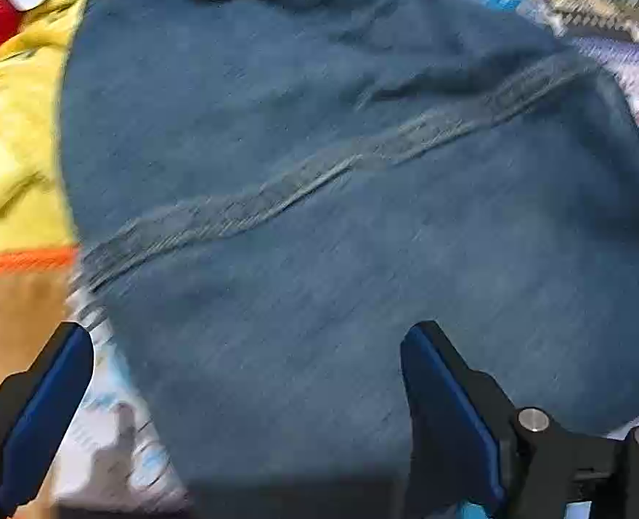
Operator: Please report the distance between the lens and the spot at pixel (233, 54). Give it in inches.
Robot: 6.2 in
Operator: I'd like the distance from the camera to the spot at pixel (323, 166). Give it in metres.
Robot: 0.146 m
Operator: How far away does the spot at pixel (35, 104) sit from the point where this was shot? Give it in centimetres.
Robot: 19.2 cm
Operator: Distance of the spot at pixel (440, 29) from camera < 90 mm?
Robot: no
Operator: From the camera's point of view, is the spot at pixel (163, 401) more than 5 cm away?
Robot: yes
